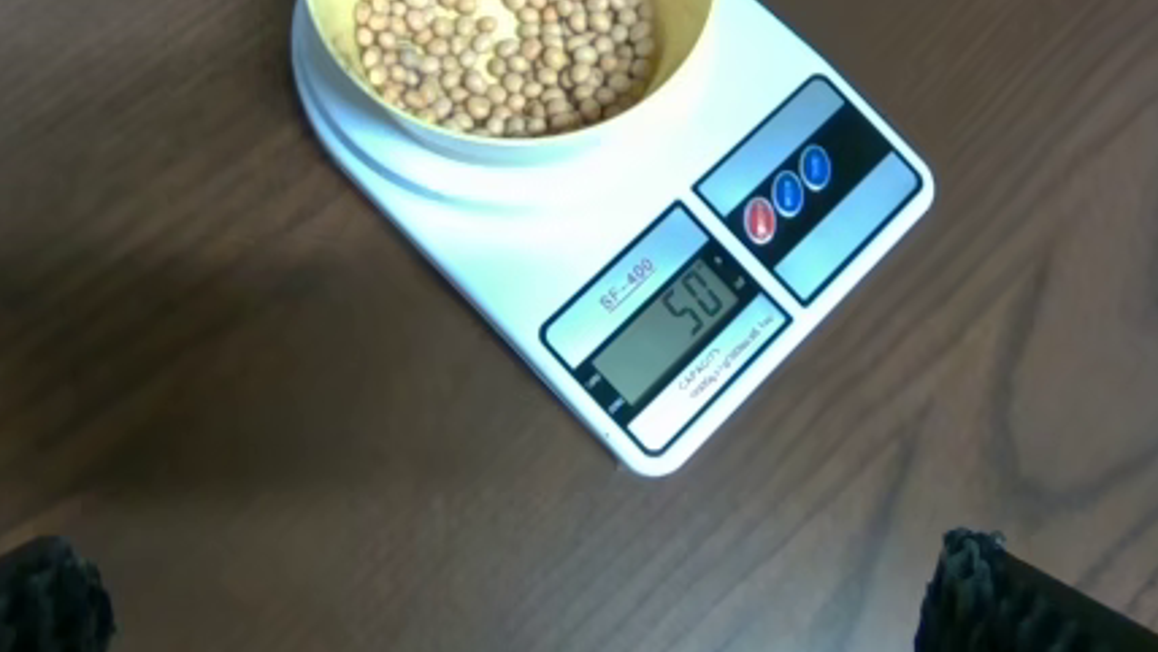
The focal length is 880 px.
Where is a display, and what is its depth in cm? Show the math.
Pixel: (685, 312)
Endpoints: (612, 383), (721, 278)
Apparent size = sqrt((721 - 612)^2 + (383 - 278)^2) = 151 px
Real size: about 5.1 cm
Depth = focal length * real size / apparent size = 880 * 5.1 / 151 = 29.7 cm
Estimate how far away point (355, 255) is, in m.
0.305
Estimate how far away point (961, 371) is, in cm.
30.2
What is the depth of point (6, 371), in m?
0.288
